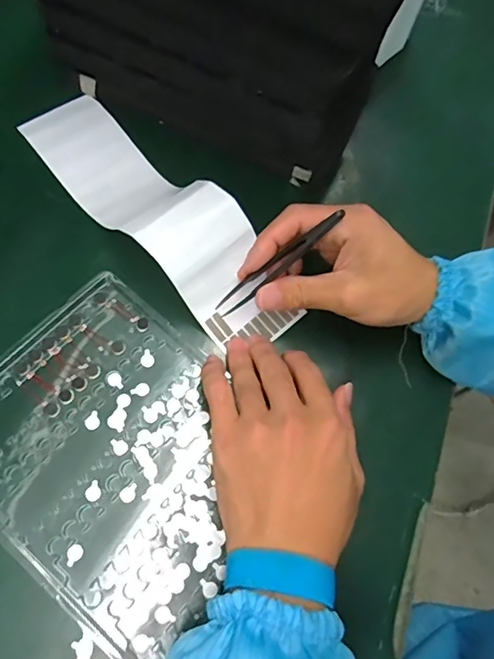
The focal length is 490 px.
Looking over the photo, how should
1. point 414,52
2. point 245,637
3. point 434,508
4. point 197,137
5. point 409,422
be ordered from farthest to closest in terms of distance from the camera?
point 434,508 > point 414,52 > point 197,137 > point 409,422 > point 245,637

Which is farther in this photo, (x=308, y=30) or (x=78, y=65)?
(x=78, y=65)

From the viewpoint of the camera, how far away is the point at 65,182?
39.8 cm

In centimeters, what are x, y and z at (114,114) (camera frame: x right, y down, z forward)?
(-11.5, -18.7, 42.6)

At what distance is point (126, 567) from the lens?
29.7 centimetres

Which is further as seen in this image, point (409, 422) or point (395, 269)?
point (409, 422)

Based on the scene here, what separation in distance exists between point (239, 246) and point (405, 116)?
10.61 inches

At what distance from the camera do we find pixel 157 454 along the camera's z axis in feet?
1.06

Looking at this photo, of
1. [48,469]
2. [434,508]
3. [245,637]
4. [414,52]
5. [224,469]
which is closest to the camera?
[245,637]

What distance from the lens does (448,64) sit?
0.51 m

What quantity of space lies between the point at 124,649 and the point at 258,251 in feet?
0.82

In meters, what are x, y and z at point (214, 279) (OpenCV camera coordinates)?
(-0.024, -0.036, 0.355)

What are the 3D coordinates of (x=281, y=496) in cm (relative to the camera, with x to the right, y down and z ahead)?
(1.8, 8.7, 25.6)

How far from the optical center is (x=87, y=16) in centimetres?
36.8

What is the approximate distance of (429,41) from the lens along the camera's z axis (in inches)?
20.06

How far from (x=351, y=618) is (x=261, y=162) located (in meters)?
0.33

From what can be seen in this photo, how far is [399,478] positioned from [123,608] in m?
0.19

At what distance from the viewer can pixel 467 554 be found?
106.9 cm

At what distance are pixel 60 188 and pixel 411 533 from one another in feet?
1.20

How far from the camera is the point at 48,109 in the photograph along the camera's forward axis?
1.405 feet

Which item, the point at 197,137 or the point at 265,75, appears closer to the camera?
the point at 265,75

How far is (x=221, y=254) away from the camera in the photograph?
0.35 meters

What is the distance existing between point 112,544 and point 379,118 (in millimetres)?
465
